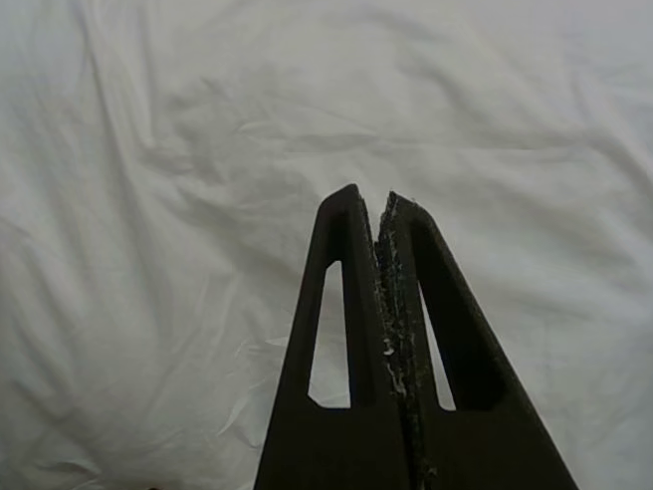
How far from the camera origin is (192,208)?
39.8 cm

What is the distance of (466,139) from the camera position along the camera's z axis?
37.3cm

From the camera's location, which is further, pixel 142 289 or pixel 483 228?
pixel 142 289

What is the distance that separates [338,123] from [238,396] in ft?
0.67

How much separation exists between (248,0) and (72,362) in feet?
0.85

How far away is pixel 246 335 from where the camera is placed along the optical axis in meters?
0.43

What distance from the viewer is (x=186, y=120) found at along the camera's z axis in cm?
38.7

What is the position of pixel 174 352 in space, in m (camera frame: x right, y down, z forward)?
(-0.100, 0.070, 0.425)

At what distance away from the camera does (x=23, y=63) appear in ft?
1.29

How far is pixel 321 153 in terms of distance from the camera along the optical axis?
14.95 inches

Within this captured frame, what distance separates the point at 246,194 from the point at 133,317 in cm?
11.1

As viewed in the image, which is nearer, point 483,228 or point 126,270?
point 483,228

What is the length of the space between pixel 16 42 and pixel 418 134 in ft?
0.83

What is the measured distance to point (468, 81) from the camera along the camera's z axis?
0.37 meters

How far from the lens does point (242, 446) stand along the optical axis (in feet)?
1.53

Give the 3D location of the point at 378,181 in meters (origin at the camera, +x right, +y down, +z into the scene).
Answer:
(0.031, -0.038, 0.379)

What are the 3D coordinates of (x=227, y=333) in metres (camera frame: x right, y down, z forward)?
(-0.066, 0.059, 0.430)

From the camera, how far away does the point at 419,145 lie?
0.38 metres

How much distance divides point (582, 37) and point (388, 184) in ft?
0.47

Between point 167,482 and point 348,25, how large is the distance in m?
0.35

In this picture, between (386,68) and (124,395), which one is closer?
(386,68)
